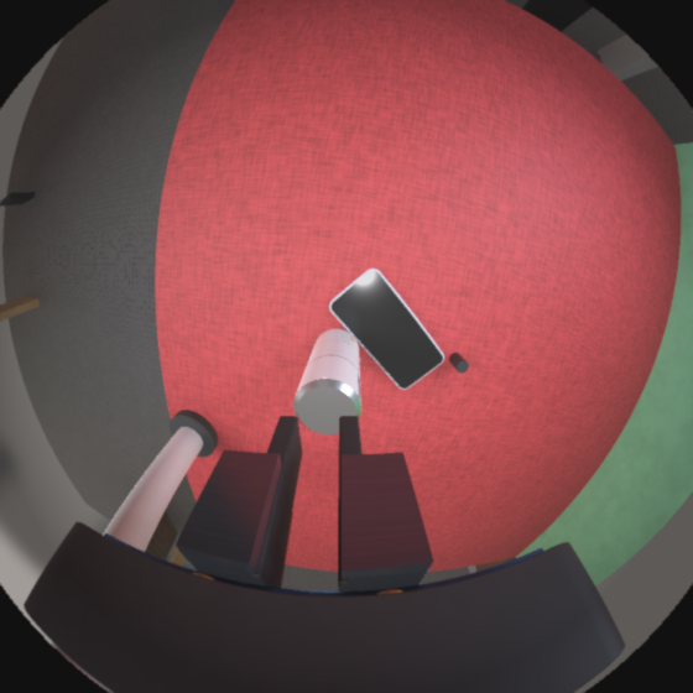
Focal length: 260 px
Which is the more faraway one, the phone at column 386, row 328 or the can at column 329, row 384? Farther: the phone
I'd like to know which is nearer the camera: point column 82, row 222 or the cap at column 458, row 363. The cap at column 458, row 363 is closer.
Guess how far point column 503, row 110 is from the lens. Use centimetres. Its depth is about 19.6 cm.
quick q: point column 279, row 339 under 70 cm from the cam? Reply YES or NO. YES
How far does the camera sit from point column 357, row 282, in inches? Approximately 11.1 in.
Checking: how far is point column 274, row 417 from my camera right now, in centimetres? 35.9 cm.
